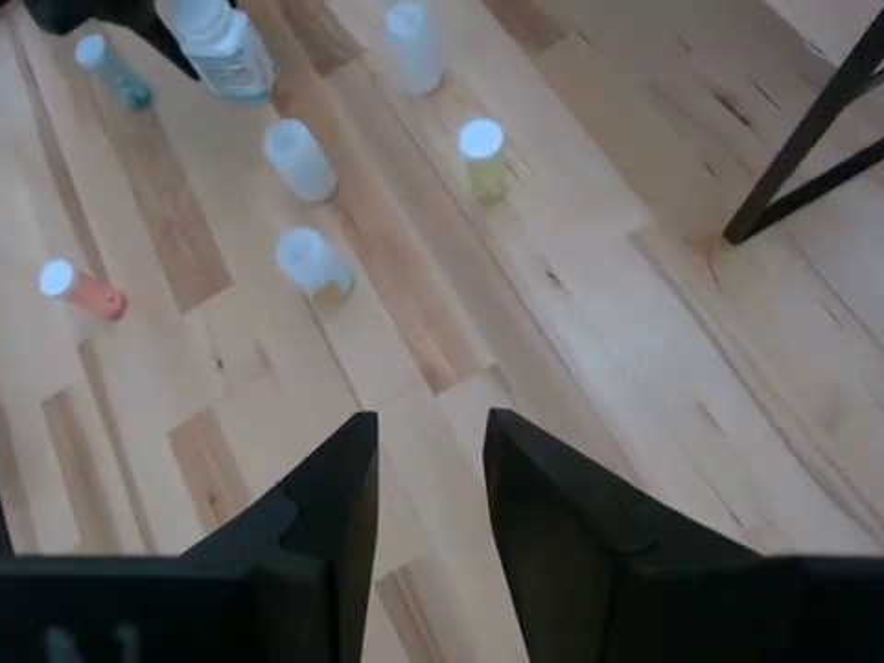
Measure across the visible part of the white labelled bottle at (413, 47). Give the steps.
Real size ≈ 3.4 cm
Endpoints: (392, 54), (440, 40)
Apparent size = √((440 − 392)² + (54 − 40)²) = 50 px
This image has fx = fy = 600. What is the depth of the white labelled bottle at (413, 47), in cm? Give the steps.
Depth = focal length × real size ÷ apparent size = 600 × 3.4 ÷ 50 = 40.8 cm
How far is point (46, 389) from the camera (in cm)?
45.5
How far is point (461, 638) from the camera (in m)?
0.340
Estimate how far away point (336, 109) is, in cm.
45.5
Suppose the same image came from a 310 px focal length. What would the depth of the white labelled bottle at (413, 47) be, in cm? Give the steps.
Depth = focal length × real size ÷ apparent size = 310 × 3.4 ÷ 50 = 21.1 cm
